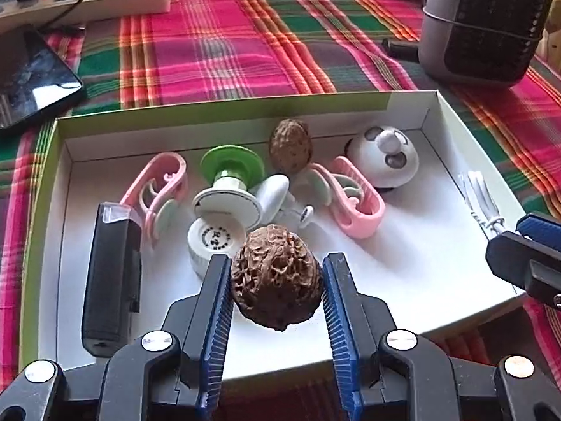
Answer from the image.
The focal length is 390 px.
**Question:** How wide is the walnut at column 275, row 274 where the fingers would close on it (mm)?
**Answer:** Roughly 28 mm.

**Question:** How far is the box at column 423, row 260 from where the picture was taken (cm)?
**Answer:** Roughly 19.6 cm.

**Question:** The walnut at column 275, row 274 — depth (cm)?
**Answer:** Roughly 10.3 cm.

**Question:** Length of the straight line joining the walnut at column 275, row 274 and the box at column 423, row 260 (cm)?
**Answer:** Roughly 12.5 cm.

